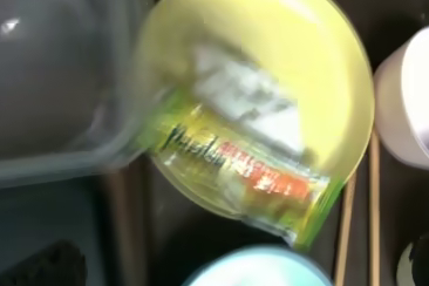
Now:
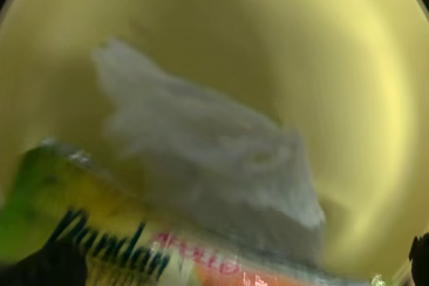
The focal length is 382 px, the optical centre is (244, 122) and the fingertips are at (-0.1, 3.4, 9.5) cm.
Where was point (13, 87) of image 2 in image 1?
[159, 55]
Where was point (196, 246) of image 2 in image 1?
[241, 154]
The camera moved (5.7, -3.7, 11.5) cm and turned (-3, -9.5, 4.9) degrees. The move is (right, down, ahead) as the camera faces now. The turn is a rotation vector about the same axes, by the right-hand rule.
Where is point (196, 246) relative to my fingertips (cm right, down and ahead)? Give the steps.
Same point in image 1: (241, 154)
Lens distortion: small
With the camera's turn undone = (241, 154) rotated by (3, 9.5, -4.9) degrees = (307, 132)
Disparity in y = 132 - 246 = -114 px
Pixels from centre = 132 - 122 = 10 px
Depth = (focal length * move down - pixels from centre * move ahead) / disparity = (382 * (-3.7) - 10 * 11.5) / (-114) = (-1413.4 - 115) / (-114) = -1528.4 / (-114) = 13.4 cm
Right of the camera = (x - centre x) * depth / focal length = (196 - 244) * 13.4 / 382 = -1.7 cm
Down from the camera = (y - centre y) * depth / focal length = (246 - 122) * 13.4 / 382 = 4.3 cm
Offset = (right, down, depth) - fingertips = (-1.7, 4.3, 13.4) - (-0.1, 3.4, 9.5) = (-1.6, 0.9, 3.9) cm
If I closed now, would that point be between the fingertips? no
